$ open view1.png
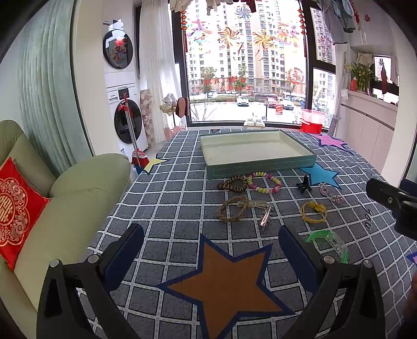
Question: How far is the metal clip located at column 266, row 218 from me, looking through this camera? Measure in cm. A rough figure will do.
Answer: 24cm

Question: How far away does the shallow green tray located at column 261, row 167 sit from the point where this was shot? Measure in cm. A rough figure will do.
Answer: 34cm

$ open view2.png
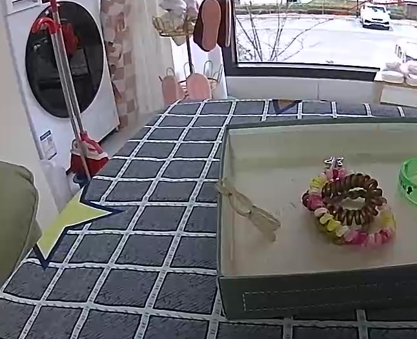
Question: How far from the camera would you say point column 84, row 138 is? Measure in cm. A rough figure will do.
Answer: 135cm

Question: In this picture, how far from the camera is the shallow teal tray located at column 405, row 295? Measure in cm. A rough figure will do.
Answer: 20cm

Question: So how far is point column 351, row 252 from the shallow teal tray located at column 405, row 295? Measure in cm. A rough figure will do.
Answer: 5cm

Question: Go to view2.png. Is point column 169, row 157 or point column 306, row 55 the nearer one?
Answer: Point column 169, row 157

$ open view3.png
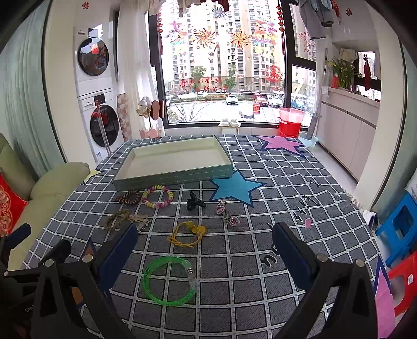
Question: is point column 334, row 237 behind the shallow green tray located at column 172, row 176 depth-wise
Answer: No

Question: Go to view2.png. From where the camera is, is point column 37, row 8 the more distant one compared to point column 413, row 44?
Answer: No

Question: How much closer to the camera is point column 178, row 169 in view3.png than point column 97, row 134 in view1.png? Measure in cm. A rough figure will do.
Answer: 40cm

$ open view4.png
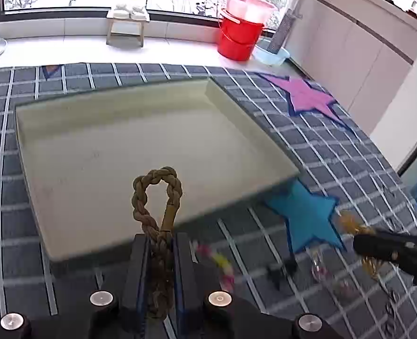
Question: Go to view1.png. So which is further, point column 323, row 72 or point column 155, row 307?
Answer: Point column 323, row 72

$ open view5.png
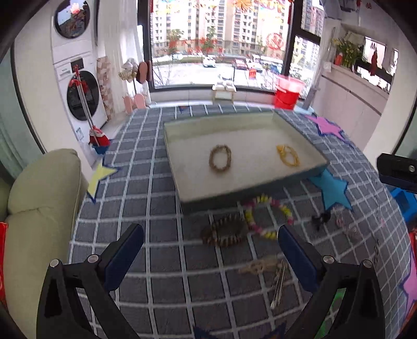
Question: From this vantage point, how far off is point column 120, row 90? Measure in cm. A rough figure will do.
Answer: 143cm

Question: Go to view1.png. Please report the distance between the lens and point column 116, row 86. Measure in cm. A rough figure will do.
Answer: 120cm

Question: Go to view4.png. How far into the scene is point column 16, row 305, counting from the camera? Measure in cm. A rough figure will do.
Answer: 17cm

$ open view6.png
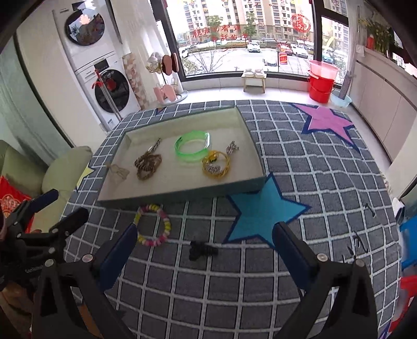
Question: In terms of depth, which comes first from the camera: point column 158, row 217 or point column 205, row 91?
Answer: Point column 158, row 217

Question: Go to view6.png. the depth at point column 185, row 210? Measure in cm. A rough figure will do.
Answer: 24cm

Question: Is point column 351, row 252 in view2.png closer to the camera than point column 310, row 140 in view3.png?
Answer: Yes

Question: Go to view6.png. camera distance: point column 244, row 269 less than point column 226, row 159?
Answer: Yes

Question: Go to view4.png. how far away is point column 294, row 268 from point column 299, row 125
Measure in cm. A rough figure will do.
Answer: 27cm

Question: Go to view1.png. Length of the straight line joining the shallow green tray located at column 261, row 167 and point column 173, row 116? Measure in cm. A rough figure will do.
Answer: 185cm

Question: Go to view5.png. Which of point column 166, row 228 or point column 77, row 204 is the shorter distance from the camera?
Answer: Point column 166, row 228

